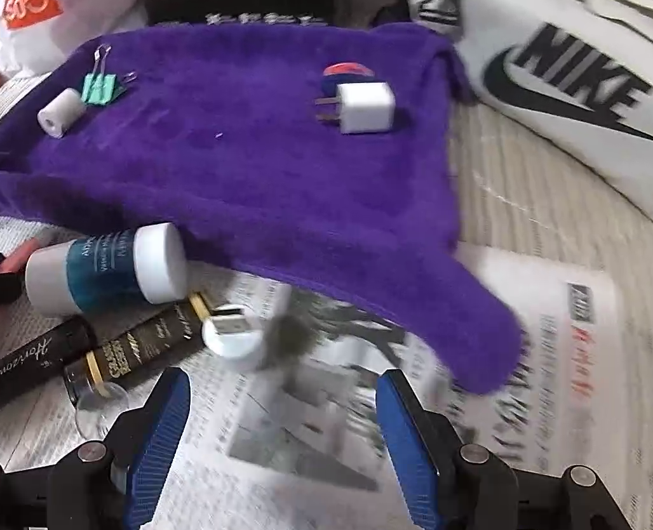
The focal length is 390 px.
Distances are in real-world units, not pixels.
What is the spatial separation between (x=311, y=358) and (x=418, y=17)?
9.97 inches

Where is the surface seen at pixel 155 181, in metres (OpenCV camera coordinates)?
(-0.101, -0.051, 0.213)

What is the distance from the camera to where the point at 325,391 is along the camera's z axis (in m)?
0.152

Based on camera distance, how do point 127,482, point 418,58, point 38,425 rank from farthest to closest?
point 418,58 > point 38,425 > point 127,482

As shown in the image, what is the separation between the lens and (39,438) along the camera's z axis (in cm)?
12.8

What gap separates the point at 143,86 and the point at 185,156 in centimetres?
12.3

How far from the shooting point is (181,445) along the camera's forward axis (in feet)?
0.444

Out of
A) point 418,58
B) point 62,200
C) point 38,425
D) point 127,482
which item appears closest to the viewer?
point 127,482

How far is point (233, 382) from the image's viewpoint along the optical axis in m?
0.153

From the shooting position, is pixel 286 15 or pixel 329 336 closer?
pixel 329 336

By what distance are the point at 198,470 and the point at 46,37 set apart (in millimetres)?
442

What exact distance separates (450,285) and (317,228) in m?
0.055

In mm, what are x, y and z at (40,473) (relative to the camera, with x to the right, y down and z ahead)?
(-63, 47, 60)

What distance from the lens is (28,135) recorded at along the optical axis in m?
0.240

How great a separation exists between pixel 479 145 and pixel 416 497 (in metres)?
0.232

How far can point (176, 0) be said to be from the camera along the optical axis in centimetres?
31.8

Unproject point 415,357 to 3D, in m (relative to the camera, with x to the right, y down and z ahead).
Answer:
(0.038, 0.039, 0.160)

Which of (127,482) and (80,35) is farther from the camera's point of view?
(80,35)

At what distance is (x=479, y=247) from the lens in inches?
7.50

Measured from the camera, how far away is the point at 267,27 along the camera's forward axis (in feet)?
0.898

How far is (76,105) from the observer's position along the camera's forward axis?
24.7 centimetres

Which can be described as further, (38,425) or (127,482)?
(38,425)

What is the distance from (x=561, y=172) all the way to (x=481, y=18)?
11.9 cm
